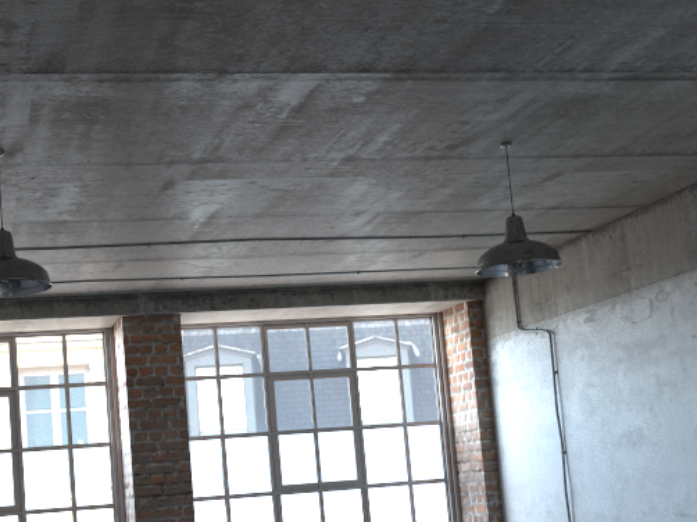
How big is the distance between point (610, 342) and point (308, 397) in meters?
3.55

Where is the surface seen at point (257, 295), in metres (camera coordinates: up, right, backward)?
(-0.32, -0.86, -11.67)

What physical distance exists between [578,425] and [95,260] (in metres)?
4.31

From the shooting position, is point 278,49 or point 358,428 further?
point 358,428

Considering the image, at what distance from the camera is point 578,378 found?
34.8ft

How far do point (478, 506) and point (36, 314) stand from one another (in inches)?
186

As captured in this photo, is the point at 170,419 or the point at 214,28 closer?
the point at 214,28

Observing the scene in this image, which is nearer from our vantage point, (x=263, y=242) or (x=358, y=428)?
(x=263, y=242)

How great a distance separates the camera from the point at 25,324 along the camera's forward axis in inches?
443

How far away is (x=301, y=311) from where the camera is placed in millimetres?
12059

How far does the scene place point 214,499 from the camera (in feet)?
39.4

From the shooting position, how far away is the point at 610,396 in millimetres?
10118

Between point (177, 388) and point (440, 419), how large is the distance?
3.01 meters

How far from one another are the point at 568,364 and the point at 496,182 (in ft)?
9.51

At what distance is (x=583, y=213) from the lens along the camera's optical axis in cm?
967

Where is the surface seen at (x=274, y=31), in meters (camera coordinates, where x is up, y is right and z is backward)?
(0.73, -0.24, -4.01)

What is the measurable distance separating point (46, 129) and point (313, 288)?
5792mm

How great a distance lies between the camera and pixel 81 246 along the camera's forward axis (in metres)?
9.08

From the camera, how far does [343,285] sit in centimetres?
1194

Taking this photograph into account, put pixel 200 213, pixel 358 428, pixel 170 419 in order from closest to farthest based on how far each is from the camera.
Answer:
pixel 200 213 → pixel 170 419 → pixel 358 428

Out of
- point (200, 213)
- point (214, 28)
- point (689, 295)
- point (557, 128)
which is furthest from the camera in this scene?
point (689, 295)

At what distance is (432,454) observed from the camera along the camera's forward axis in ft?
42.0

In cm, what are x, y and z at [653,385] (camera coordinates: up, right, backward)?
(-95, 229, -952)
